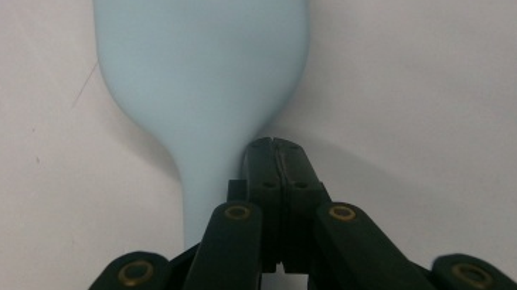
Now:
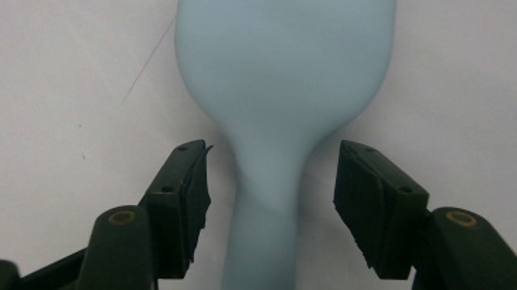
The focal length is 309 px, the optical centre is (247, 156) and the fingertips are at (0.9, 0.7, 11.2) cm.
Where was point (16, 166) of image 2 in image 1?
out of view
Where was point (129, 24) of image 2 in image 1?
[78, 28]
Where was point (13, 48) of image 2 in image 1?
out of view
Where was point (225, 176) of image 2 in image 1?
[165, 178]
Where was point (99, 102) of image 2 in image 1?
[51, 106]
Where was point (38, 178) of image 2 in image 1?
out of view
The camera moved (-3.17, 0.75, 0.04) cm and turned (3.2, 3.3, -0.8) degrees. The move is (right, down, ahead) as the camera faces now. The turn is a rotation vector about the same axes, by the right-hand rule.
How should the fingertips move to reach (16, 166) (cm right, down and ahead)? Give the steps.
In image 1: out of view, so can't triangulate
Estimated depth: about 13.1 cm
Right of the camera = (x - centre x) * depth / focal length = (16 - 247) * 13.1 / 309 = -9.8 cm
Down from the camera = (y - centre y) * depth / focal length = (166 - 156) * 13.1 / 309 = 0.4 cm
From the fingertips = (right, down, depth) - fingertips = (-9.8, 0.4, 13.1) - (0.9, 0.7, 11.2) = (-10.7, -0.3, 1.9) cm
Between the fingers? no
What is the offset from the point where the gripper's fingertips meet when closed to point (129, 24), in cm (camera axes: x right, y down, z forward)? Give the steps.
In image 1: (78, 28)
Lens distortion: small
Corrected for the turn = (78, 28) rotated by (-3.2, -3.3, 0.8) degrees = (60, 41)
Disparity in x = 60 - 129 = -69 px
Pixels from centre = 60 - 247 = -187 px
Depth = (focal length * move right - pixels from centre * move ahead) / disparity = (309 * (-3.17) - (-187) * 0.04) / (-69) = (-979.53 - (-7.48)) / (-69) = -972.05 / (-69) = 14.1 cm
Right of the camera = (x - centre x) * depth / focal length = (129 - 247) * 14.1 / 309 = -5.4 cm
Down from the camera = (y - centre y) * depth / focal length = (24 - 156) * 14.1 / 309 = -6.0 cm
From the fingertips = (right, down, depth) - fingertips = (-5.4, -6.0, 14.1) - (0.9, 0.7, 11.2) = (-6.3, -6.7, 2.9) cm
Between the fingers? no
